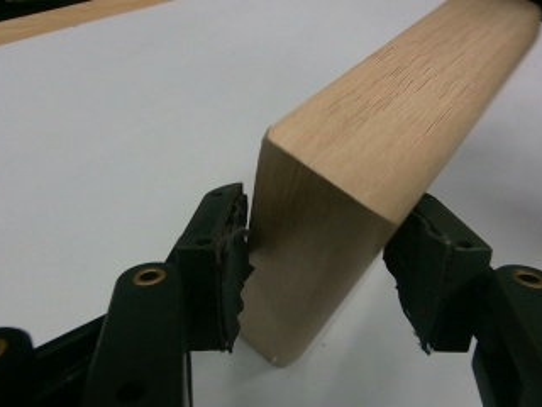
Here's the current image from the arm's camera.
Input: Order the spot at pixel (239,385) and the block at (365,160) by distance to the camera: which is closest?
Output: the block at (365,160)
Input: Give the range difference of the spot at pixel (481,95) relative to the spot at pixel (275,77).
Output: -21.0 centimetres
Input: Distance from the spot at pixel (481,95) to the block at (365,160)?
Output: 4.9 centimetres
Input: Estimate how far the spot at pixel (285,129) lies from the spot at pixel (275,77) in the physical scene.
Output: 24.6 centimetres
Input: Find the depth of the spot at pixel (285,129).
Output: 7.8 centimetres
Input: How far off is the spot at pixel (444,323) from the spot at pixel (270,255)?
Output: 4.5 centimetres
